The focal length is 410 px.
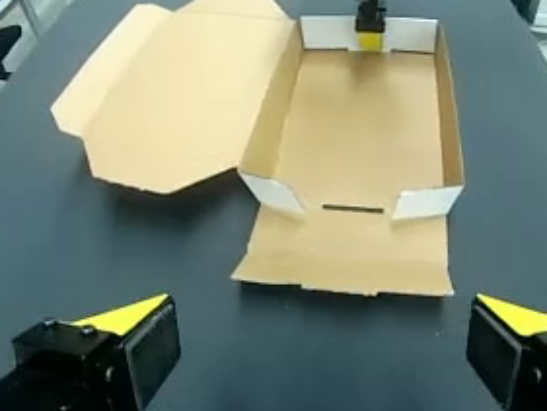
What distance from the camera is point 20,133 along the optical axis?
41.9 centimetres

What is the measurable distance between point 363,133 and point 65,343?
1.000 feet

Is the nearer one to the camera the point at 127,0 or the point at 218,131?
the point at 218,131

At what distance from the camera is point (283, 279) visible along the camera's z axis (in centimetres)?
26.9

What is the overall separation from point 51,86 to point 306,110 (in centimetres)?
34.0

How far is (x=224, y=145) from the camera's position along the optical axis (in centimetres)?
29.7

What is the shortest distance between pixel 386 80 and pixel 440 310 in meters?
0.226

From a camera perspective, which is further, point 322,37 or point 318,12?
point 318,12

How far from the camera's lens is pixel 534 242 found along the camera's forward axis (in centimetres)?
26.1

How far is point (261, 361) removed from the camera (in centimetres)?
25.2

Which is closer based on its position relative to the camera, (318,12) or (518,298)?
(518,298)

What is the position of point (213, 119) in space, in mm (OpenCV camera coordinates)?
(-47, -65, 309)

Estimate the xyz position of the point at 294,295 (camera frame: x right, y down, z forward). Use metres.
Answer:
(0.014, 0.061, 0.274)

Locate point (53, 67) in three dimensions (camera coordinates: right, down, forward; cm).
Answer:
(-31.1, -18.0, 48.7)

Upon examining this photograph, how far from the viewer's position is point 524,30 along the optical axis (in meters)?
0.398

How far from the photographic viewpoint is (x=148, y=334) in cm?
9.8

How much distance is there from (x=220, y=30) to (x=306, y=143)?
144 mm

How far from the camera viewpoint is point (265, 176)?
1.040ft

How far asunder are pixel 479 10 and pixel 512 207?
298 millimetres

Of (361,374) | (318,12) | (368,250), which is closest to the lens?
(361,374)

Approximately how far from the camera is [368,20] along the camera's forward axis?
1.128 ft

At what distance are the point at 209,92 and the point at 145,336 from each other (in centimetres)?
26.2

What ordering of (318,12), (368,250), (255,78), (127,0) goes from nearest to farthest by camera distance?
(368,250)
(255,78)
(318,12)
(127,0)
